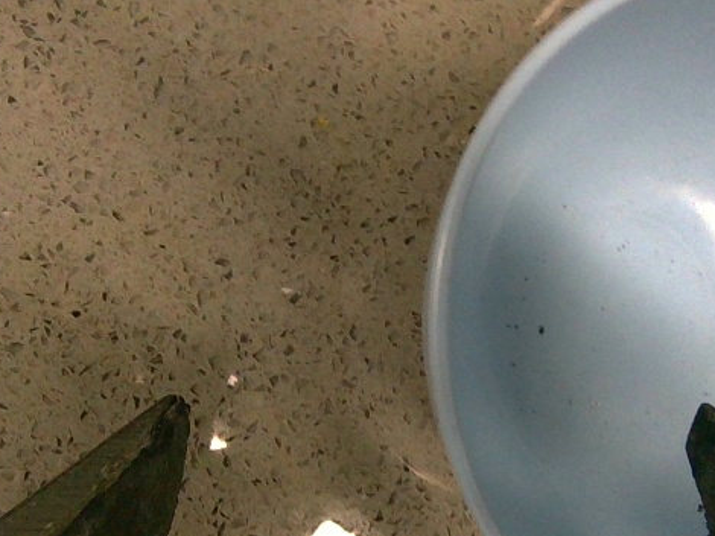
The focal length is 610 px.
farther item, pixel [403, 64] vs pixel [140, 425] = pixel [403, 64]
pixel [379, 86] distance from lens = 6 in
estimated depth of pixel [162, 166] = 6 in
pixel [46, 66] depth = 6 in
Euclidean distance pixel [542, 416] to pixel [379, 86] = 4 in
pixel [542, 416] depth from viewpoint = 6 in
